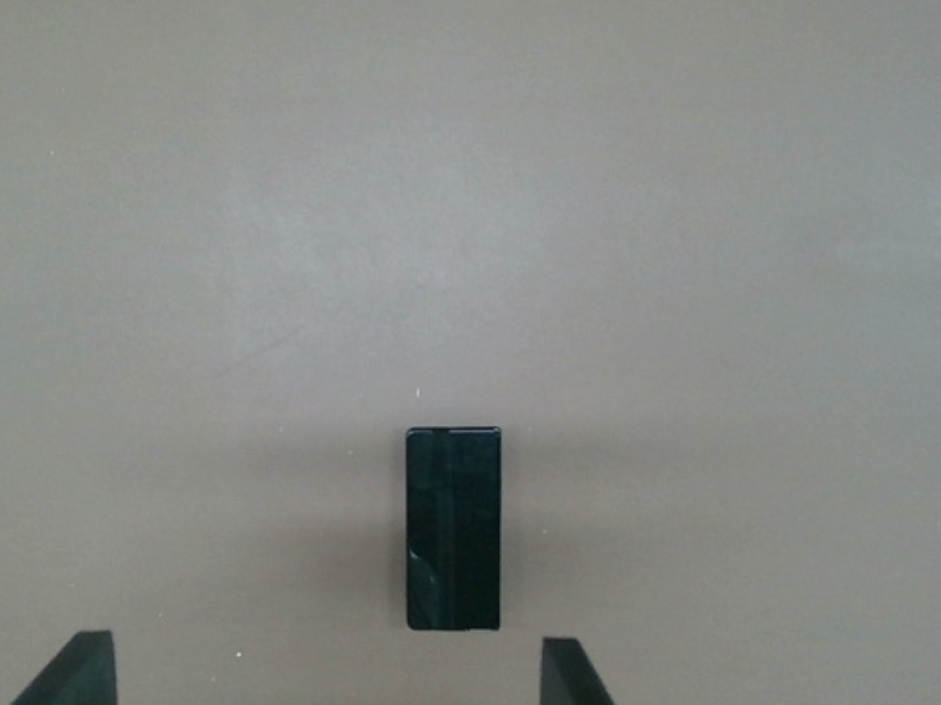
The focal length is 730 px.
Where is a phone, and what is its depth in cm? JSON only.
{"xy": [455, 530], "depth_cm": 54.7}
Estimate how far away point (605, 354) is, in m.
0.545
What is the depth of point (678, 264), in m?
0.538
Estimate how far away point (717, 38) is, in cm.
52.5
